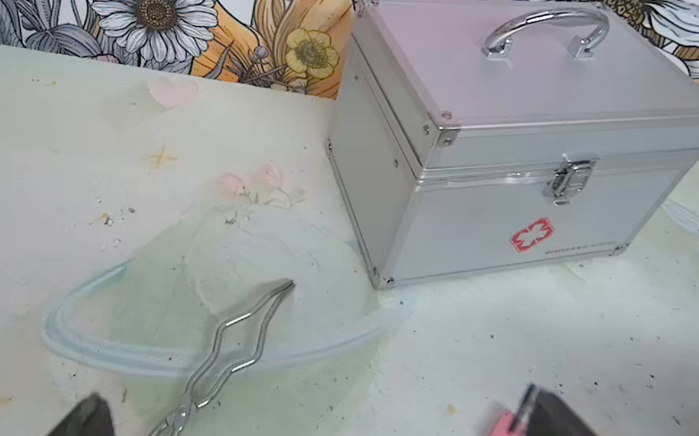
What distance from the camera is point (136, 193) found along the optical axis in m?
0.448

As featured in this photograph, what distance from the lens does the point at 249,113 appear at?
0.540 metres

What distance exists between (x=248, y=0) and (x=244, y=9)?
0.011 meters

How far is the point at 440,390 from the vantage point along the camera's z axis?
40.0 cm

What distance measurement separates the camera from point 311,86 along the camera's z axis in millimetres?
585

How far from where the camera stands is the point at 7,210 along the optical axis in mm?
411

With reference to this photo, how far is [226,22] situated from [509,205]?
33.2 cm

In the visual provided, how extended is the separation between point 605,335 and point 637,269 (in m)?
0.092

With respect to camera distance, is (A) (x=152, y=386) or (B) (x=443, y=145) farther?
(A) (x=152, y=386)

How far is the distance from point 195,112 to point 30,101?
15.6 centimetres

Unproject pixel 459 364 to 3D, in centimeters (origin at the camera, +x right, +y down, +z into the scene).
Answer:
(7.9, 9.7, 41.6)

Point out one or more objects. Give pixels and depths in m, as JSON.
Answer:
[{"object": "handle", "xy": [549, 16], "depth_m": 0.385}]

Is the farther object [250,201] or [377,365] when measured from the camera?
[250,201]

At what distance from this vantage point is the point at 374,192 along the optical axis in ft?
1.386

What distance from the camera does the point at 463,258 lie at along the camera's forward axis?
0.440 meters

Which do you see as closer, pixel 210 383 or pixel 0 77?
pixel 210 383

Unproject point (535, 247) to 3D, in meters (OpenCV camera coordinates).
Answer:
(0.154, 0.019, 0.463)

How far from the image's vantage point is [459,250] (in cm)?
42.9
